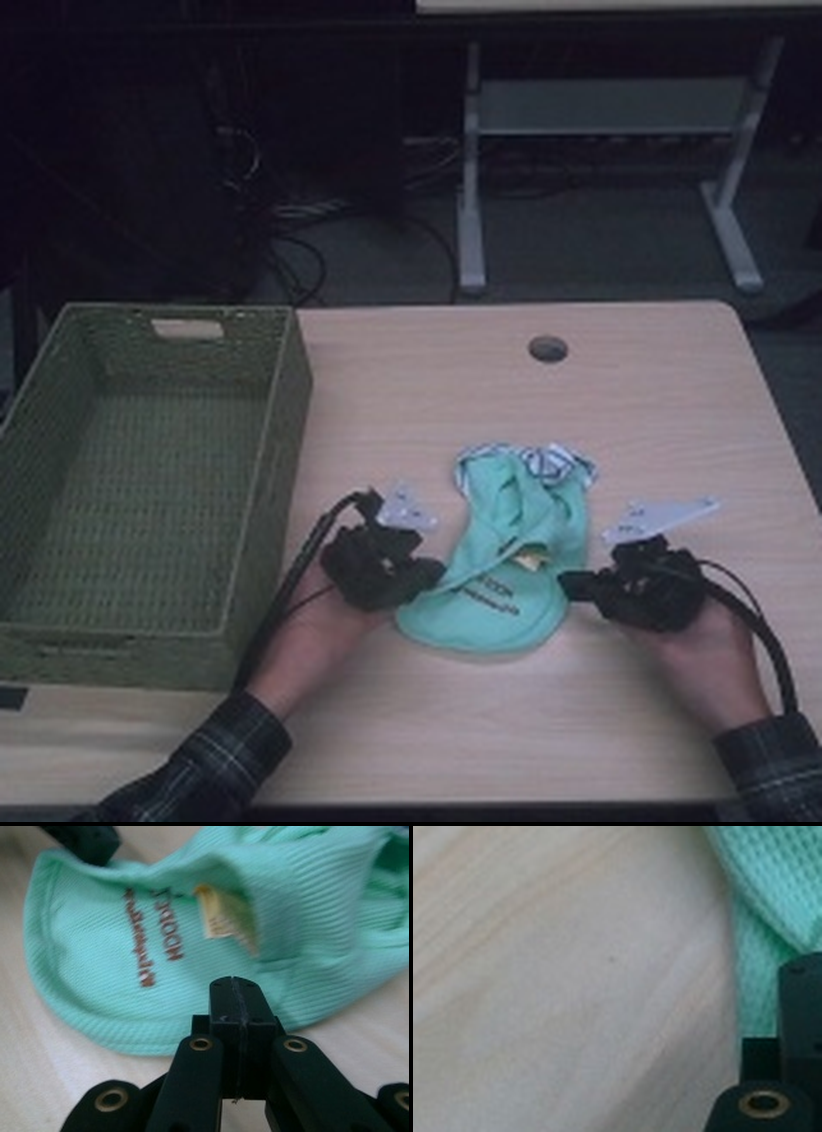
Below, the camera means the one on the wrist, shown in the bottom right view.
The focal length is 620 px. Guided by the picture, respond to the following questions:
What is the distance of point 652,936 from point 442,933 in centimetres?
4.6

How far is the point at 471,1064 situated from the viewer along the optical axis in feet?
0.449

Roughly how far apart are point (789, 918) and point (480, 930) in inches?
2.75

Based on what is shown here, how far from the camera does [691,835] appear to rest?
14.9cm

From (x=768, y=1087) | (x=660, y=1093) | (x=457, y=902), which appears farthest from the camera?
(x=457, y=902)

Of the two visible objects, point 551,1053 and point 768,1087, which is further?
point 551,1053

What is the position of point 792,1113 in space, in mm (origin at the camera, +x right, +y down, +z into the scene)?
(19, 15, 68)

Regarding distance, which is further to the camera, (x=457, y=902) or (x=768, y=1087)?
(x=457, y=902)

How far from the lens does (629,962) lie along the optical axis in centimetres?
13.9

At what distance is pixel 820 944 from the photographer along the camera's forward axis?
0.356 ft

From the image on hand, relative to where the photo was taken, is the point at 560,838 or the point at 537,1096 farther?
the point at 560,838

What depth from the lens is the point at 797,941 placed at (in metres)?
0.113

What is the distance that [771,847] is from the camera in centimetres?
11.9

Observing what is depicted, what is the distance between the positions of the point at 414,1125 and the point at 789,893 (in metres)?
0.086

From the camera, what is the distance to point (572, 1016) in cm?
13.7

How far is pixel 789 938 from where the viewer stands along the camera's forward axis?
11.5cm

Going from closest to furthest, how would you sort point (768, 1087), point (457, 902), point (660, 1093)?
point (768, 1087) → point (660, 1093) → point (457, 902)

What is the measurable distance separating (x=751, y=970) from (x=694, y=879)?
0.034 meters

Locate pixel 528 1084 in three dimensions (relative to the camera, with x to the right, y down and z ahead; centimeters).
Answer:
(-1.7, 2.1, 13.3)

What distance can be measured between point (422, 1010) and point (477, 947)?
0.055 ft

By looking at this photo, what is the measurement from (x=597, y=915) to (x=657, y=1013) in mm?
27

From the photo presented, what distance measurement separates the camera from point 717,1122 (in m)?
0.068

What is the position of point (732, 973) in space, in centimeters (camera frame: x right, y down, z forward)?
(2.4, -0.1, 12.9)
